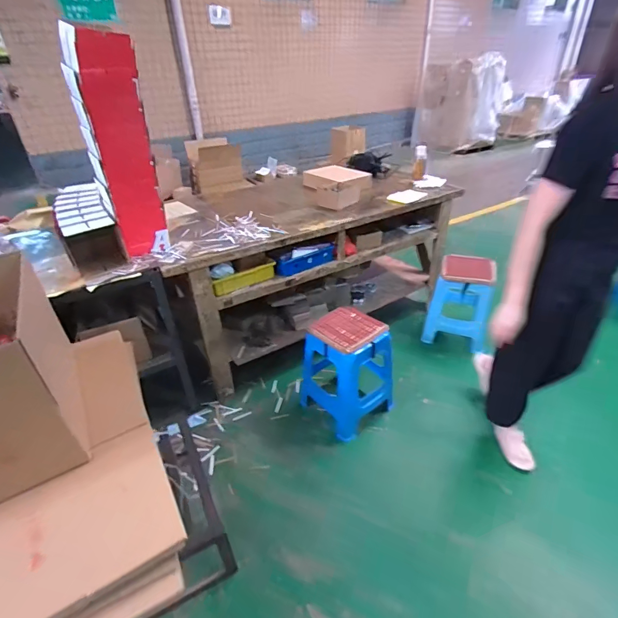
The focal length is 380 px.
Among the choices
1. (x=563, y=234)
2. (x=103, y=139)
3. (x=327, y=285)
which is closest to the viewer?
(x=563, y=234)

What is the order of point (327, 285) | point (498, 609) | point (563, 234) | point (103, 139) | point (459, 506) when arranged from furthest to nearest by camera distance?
1. point (327, 285)
2. point (459, 506)
3. point (498, 609)
4. point (103, 139)
5. point (563, 234)

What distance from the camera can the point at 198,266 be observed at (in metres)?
1.515

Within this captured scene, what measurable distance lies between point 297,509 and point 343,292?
116.3 cm

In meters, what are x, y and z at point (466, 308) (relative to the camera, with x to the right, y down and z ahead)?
(0.848, -0.004, 2.035)

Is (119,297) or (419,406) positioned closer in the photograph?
(119,297)

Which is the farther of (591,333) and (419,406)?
(419,406)

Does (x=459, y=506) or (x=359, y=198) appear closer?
(x=459, y=506)

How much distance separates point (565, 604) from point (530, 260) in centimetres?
124.3

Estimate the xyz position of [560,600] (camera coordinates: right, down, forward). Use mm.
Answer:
(901, 1042, 1353)

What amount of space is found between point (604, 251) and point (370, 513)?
1.369 m

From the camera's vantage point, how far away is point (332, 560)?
1.570 meters

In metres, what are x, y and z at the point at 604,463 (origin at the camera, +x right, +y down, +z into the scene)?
(1.195, 0.625, 1.530)

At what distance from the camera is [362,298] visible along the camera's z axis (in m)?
2.251

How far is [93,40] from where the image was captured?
3.677ft

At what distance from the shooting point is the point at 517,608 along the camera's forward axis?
4.619ft

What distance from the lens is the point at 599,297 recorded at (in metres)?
1.208

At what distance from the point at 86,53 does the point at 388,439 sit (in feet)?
6.046

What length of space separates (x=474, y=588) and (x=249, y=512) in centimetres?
93.8

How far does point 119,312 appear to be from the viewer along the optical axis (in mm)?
1552

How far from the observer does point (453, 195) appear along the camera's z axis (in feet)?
6.901

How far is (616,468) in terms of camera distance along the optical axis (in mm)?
1507

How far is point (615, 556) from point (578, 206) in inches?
48.23
